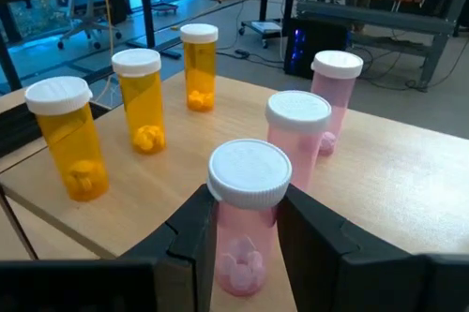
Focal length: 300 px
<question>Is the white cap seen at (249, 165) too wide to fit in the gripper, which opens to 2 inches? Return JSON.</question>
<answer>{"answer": false}</answer>
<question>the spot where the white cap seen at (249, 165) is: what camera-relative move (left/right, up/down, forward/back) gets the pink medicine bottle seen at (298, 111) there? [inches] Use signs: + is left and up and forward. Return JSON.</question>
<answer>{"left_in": 0.9, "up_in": -0.8, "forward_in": -1.5}</answer>
